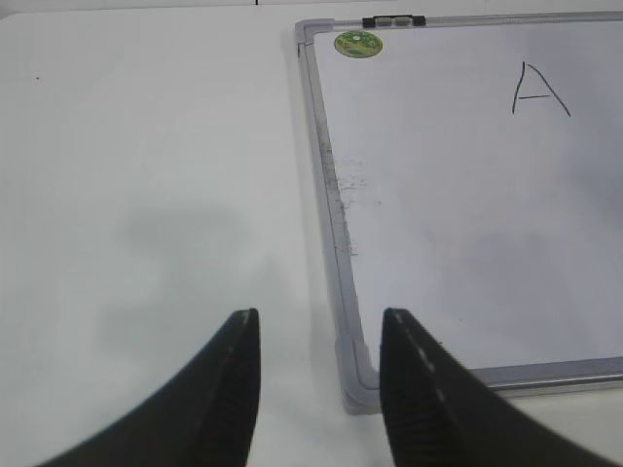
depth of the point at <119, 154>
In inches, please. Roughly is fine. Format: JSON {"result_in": 17}
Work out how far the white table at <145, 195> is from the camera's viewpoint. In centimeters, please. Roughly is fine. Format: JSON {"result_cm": 41}
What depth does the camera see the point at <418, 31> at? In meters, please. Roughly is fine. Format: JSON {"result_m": 0.55}
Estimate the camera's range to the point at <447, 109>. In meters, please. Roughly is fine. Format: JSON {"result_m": 0.47}
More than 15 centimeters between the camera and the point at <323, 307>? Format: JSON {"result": true}
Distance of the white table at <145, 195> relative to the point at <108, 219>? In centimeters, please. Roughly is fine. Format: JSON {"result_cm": 4}
